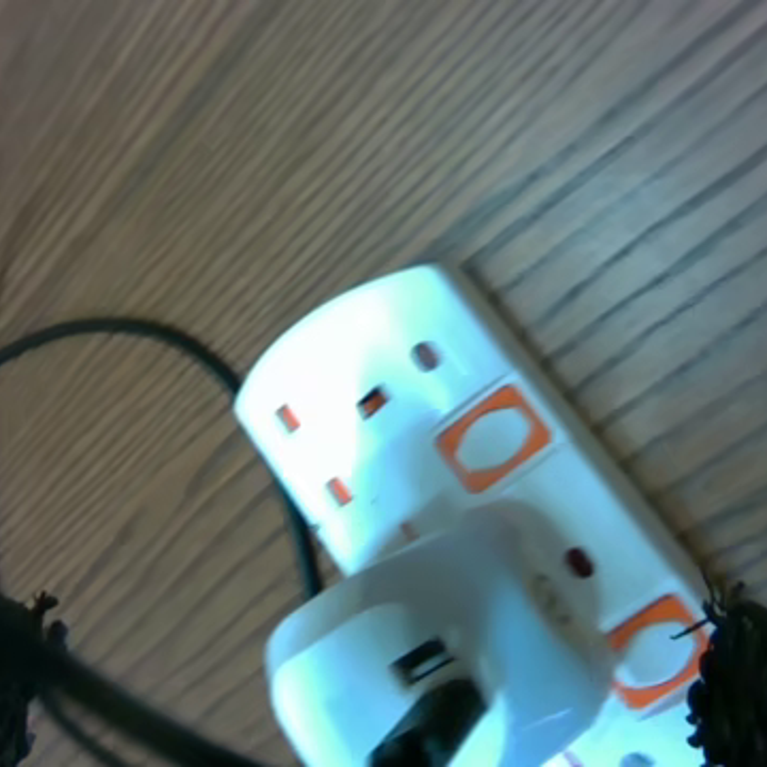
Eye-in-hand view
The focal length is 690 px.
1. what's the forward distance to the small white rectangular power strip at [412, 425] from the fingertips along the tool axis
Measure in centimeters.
That'd be 7 centimeters.
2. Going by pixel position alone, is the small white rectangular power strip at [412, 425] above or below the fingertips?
In the camera image, the small white rectangular power strip at [412, 425] is above the fingertips.
